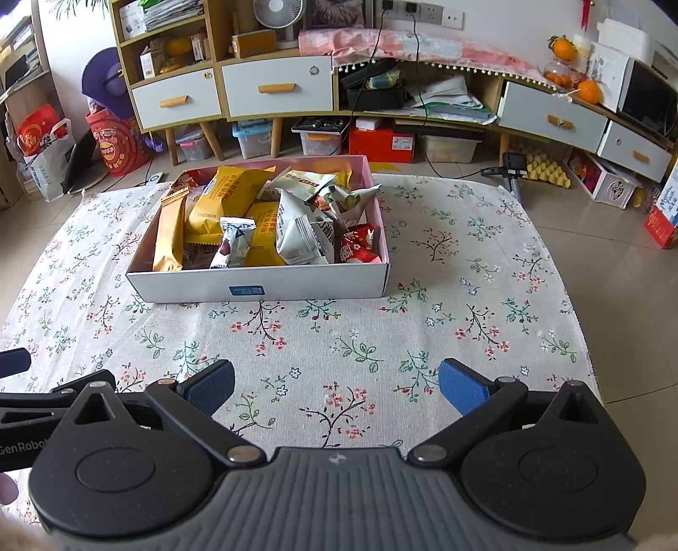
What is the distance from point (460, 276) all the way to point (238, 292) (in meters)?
0.22

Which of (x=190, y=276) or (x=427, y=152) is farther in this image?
(x=427, y=152)

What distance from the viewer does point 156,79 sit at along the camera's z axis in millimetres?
804

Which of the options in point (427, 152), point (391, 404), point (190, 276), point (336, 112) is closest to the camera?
point (391, 404)

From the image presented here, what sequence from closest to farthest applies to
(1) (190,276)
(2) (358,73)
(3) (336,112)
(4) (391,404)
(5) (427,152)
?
1. (4) (391,404)
2. (1) (190,276)
3. (2) (358,73)
4. (3) (336,112)
5. (5) (427,152)

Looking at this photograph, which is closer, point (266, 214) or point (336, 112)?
point (266, 214)

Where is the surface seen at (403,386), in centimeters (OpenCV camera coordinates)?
(5.3, 7.8, 23.8)

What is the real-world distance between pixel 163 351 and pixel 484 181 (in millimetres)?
1085

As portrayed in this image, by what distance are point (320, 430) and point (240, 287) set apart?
14.1cm

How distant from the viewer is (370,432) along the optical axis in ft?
0.71

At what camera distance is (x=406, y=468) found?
0.05m

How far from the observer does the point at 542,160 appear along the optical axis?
1057mm

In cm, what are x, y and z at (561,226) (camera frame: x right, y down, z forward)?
(77.9, -21.3, 87.2)

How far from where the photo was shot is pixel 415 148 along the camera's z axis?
1.05 meters

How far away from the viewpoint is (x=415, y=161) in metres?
1.05

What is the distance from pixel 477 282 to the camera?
0.30 m

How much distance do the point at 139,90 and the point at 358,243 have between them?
114.1 centimetres

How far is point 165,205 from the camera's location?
1.000 feet

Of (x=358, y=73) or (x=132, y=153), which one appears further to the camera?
(x=132, y=153)

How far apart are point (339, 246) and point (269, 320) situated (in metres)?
0.10

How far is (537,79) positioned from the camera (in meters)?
0.70

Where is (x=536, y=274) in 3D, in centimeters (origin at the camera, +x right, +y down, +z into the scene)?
(22.9, -1.6, 30.9)

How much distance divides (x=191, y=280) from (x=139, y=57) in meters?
1.17
